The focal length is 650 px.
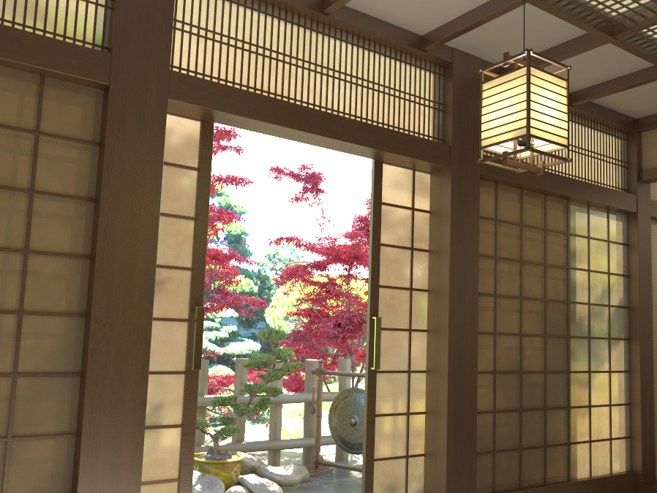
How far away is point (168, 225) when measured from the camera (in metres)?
3.15

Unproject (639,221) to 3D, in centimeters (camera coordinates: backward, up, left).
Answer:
(-509, 19, -247)

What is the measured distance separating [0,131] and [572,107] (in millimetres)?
3772

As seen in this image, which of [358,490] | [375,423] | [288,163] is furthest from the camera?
[288,163]

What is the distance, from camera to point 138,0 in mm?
2956

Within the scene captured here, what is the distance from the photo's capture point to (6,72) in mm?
2710

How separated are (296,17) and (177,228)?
1.33 metres

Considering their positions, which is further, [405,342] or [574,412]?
[574,412]

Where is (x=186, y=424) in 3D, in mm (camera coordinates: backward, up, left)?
(-3092, -849, 677)

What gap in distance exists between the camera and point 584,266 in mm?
4788

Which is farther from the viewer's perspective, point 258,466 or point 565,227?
point 258,466

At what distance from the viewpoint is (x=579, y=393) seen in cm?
463

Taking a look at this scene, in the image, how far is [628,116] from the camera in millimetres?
5137

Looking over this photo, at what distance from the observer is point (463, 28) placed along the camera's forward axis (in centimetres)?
364

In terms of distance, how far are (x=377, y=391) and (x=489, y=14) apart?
2.18 metres

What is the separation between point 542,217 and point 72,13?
3.23 m

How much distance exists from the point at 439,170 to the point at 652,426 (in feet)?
9.10

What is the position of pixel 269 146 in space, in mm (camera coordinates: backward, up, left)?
(-10431, 1594, 939)

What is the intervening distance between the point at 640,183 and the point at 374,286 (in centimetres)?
271

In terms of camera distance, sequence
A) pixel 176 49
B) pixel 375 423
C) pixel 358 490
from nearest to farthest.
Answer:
1. pixel 176 49
2. pixel 375 423
3. pixel 358 490

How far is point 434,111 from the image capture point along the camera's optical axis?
4.05 meters

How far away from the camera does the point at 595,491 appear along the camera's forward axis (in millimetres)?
4560

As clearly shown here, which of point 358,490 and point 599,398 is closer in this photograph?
point 599,398
